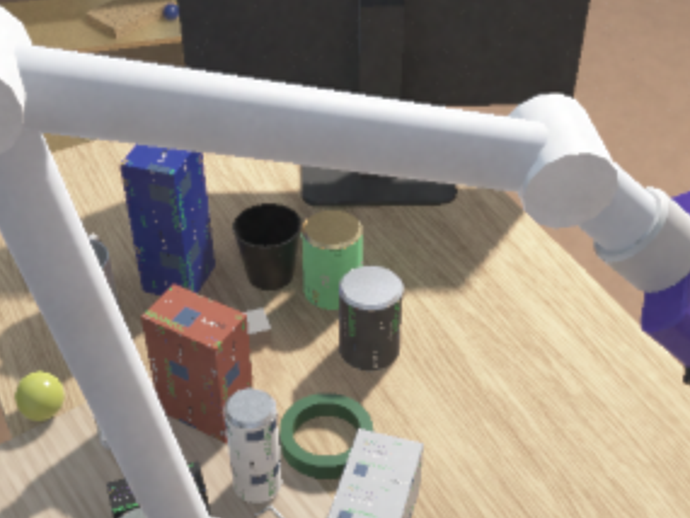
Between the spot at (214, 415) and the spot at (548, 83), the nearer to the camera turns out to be the spot at (214, 415).
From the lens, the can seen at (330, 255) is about 129 centimetres away.
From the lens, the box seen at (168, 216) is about 128 centimetres away.
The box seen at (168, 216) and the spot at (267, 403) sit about 32 centimetres from each other.
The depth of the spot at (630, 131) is 287 centimetres.
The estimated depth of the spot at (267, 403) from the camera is 107 centimetres.
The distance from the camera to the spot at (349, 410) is 120 centimetres.
